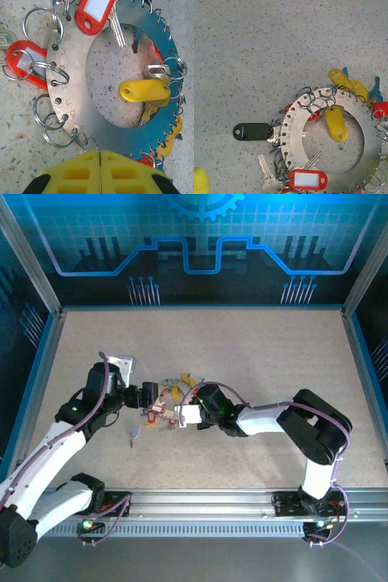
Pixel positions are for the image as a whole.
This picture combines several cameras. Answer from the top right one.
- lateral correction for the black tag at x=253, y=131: left
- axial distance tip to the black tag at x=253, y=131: 154 millimeters
